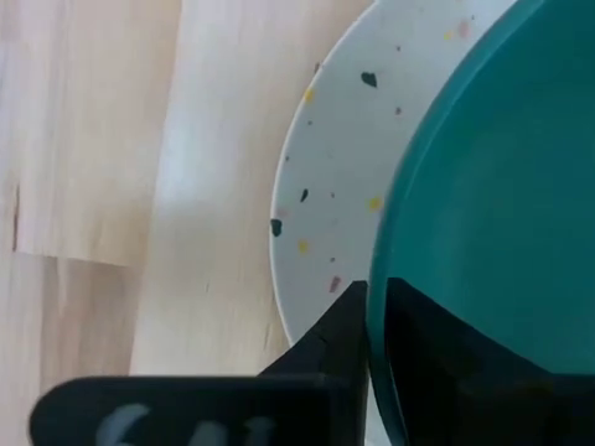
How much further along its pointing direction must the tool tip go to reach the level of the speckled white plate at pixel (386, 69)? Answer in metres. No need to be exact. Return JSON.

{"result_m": 0.05}

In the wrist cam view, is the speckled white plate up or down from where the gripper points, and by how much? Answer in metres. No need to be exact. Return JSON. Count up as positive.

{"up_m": 0.06}

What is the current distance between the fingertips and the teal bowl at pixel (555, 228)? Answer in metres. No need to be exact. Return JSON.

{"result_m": 0.06}

